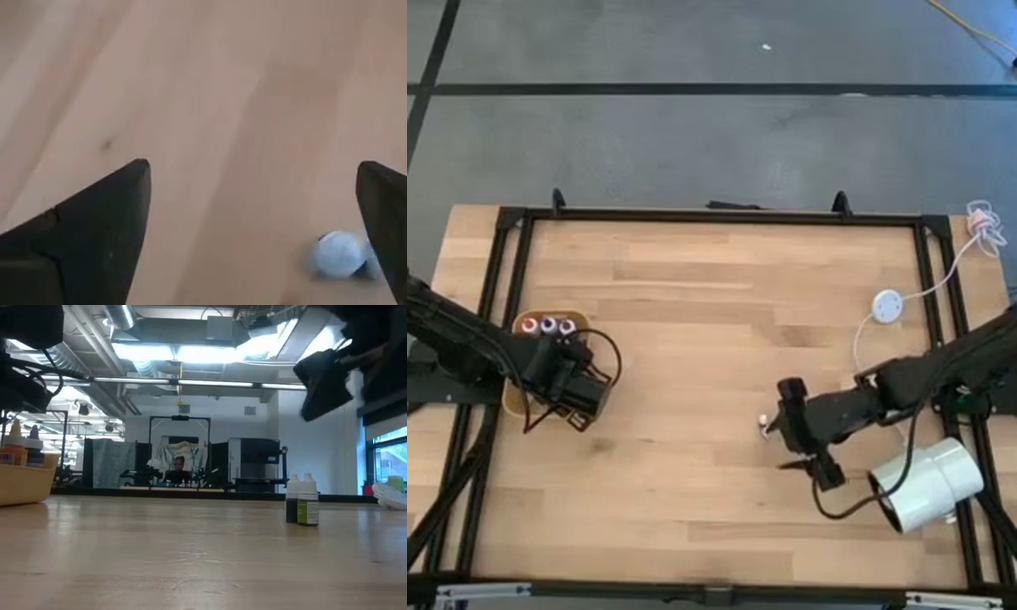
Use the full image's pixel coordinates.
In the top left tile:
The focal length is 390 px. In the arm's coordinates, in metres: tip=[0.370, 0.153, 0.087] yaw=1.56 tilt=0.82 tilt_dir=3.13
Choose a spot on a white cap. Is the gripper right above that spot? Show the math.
White cap: at (337, 254)
Spot straight below the gripper: (242, 239)
Offset right in the image ≈ 0.035 m
Offset up in the image ≈ -0.012 m
Image right, in the arm's axes = (cos(yaw), sin(yaw)) = (cos(1.56), sin(1.56)) = (0.011, 1.000)
Image up, in the arm's axes = (-sin(yaw), cos(yaw)) = (-1.000, 0.011)
Move = offset right × image right + offset up × image up = 0.035 × (0.011, 1.000) + (-0.012) × (-1.000, 0.011) = (0.012, 0.035) m
New position = tip + move = (0.370, 0.153) + (0.012, 0.035) = (0.382, 0.188) m
Length of the move = √(0.012² + 0.035²) = 0.037 m
Lined up (within 0.02 m)? 0.037 ≥ 0.02, so no
